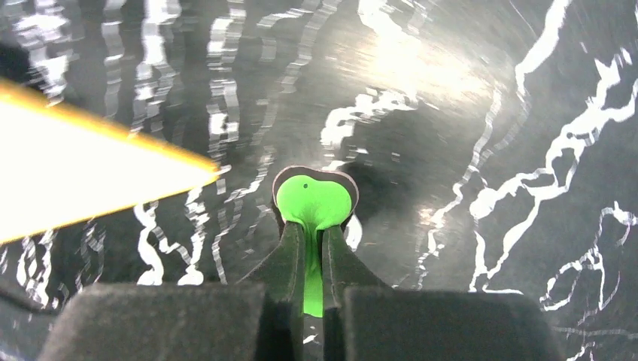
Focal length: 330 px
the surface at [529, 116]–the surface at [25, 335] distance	53 centimetres
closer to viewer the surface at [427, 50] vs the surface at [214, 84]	the surface at [427, 50]
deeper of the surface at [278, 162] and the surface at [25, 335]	the surface at [25, 335]
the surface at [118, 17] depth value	24 centimetres
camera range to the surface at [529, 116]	19 centimetres
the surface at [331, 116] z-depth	22 centimetres
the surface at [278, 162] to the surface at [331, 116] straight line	5 centimetres
